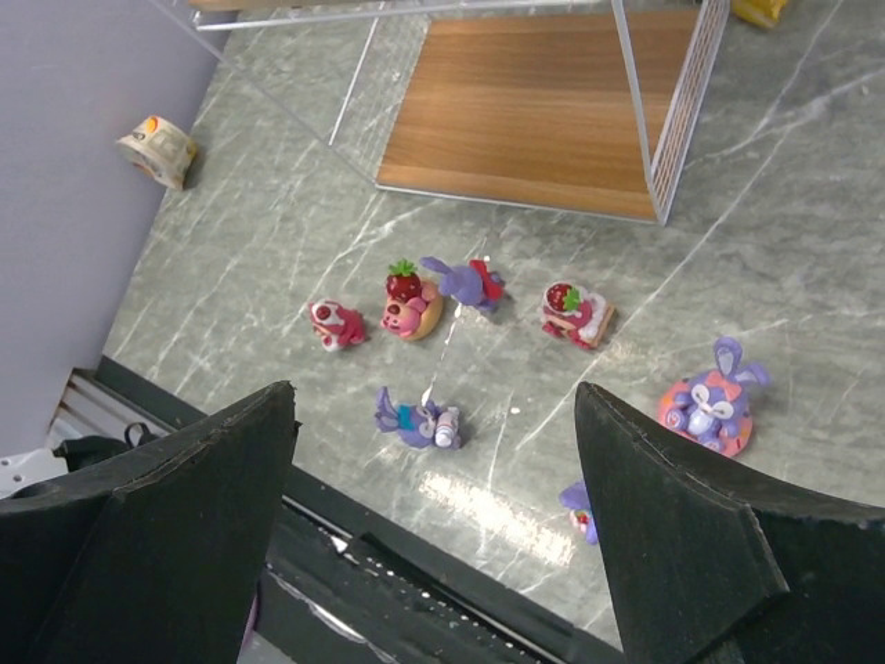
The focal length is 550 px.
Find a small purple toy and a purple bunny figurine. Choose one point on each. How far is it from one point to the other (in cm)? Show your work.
Small purple toy: at (429, 425), depth ≈ 45.0 cm
Purple bunny figurine: at (477, 287), depth ≈ 45.7 cm
Gap across the image ≈ 12.2 cm
Depth gap = 45.7 - 45.0 = 0.7 cm
Total distance = √(gap across the image² + depth gap²) = √(12.2² + 0.7²) = 12.2 cm
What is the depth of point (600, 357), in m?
0.44
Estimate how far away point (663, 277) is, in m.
0.43
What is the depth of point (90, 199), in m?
0.70
